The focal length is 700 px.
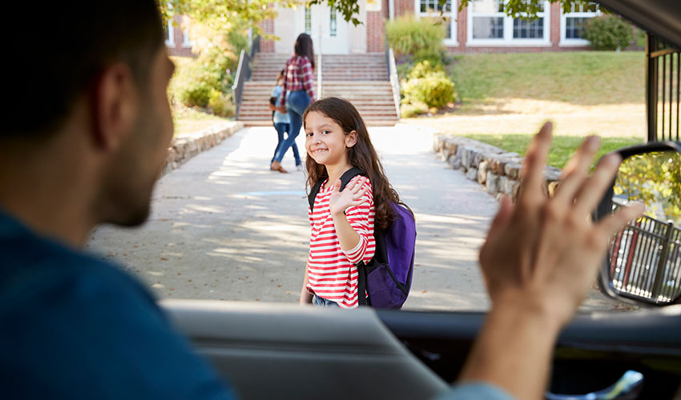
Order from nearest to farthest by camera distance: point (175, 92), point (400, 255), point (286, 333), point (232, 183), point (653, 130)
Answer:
point (286, 333)
point (400, 255)
point (653, 130)
point (232, 183)
point (175, 92)

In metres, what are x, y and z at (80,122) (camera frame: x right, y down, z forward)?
(-0.31, -0.09, 0.83)

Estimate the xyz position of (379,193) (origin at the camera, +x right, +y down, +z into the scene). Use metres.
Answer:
(0.17, -0.03, 3.01)

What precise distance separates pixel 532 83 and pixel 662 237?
76.3 feet

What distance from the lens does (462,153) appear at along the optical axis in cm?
1159

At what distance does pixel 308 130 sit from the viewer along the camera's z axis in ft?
10.7

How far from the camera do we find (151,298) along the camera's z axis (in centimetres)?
96

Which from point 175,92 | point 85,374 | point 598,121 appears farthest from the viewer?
point 175,92

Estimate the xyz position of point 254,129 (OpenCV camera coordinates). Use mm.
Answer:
(-2623, -2159, 21344)

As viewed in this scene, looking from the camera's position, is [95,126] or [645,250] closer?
[95,126]

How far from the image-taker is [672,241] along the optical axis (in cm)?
158

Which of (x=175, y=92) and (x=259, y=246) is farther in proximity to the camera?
(x=175, y=92)

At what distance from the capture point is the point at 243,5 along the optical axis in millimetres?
11562

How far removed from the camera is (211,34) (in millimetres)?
20688

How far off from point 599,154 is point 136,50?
9950mm

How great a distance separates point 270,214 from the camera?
8008 mm

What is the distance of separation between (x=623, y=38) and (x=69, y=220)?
1208 inches

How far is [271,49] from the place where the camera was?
2941 cm

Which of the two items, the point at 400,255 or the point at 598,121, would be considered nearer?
the point at 400,255

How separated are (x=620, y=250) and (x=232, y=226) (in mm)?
6000

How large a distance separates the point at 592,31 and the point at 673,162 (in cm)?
2964

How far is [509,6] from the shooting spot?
594cm

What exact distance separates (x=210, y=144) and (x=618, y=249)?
15.3 meters
